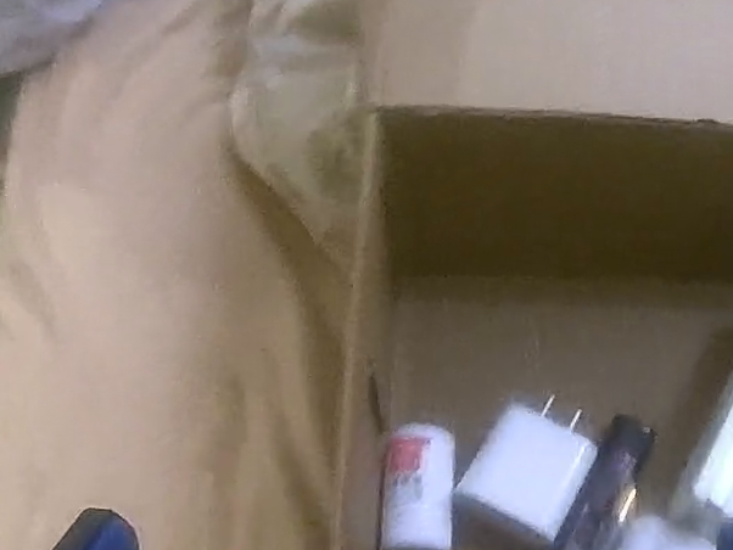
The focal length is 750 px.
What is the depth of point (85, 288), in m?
0.34
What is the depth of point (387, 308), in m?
0.30
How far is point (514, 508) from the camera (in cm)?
26.1
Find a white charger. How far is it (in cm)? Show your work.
Pixel: (527, 472)
Edges: (498, 527), (552, 419)
Span in pixels = √((552 - 498)² + (527 - 419)²) = 121 px
Physical span ≈ 4.6 cm
Depth = focal length · physical span / span in pixels = 750 · 4.6 / 121 = 28.5 cm
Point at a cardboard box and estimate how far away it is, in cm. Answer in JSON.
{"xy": [649, 82], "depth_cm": 26.9}
